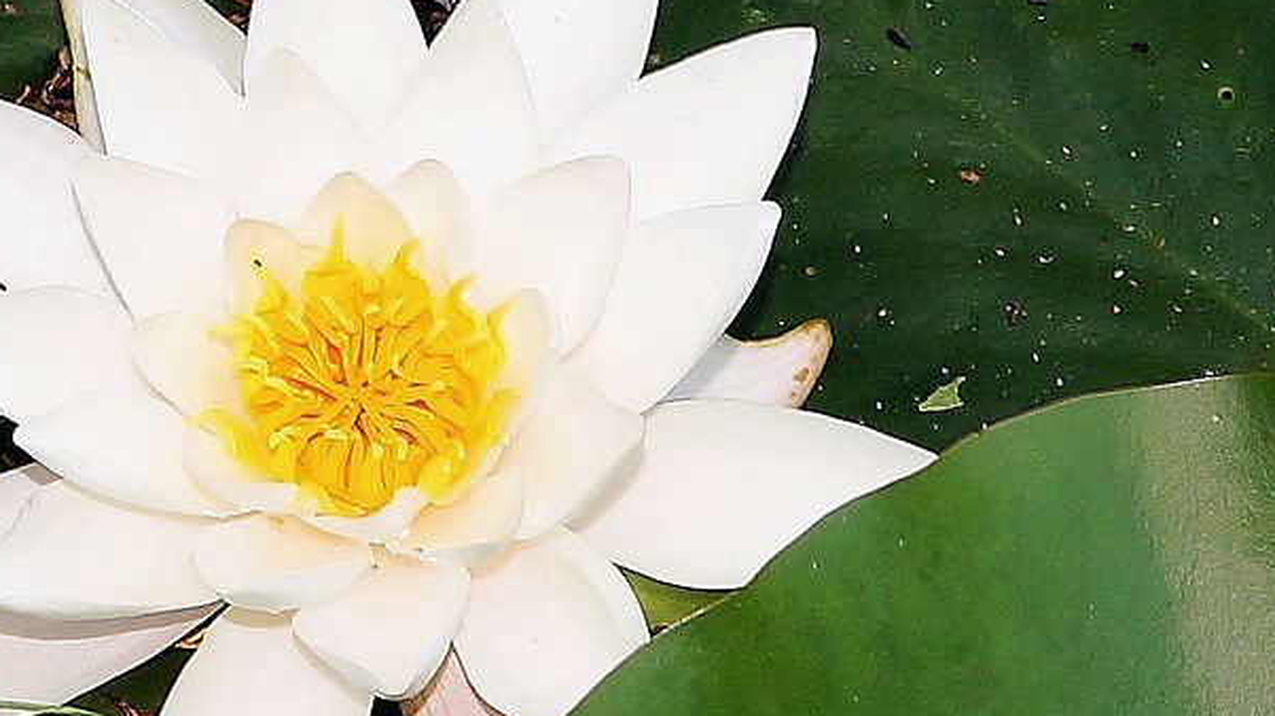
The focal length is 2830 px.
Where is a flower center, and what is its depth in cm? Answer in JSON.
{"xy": [365, 382], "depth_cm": 26.9}
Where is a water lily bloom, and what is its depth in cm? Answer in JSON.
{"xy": [344, 363], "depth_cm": 27.0}
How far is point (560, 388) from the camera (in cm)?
26.4
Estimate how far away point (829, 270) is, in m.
0.298
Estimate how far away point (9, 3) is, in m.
0.326
